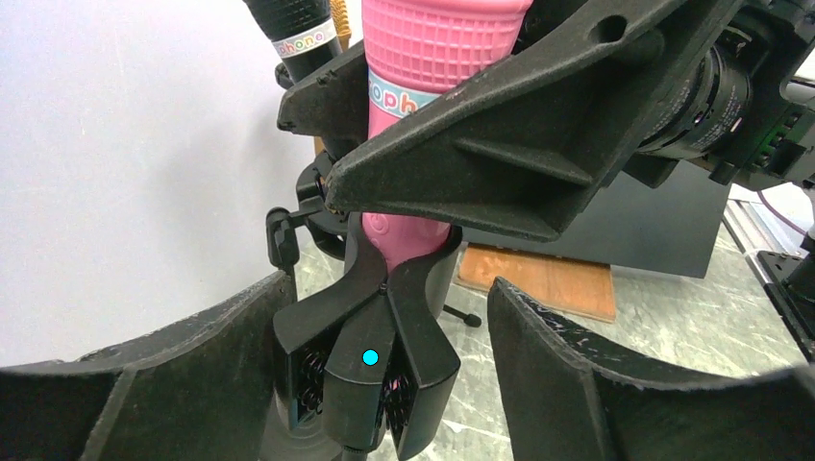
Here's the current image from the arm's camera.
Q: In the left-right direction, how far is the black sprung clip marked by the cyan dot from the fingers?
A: Left 0.003 m
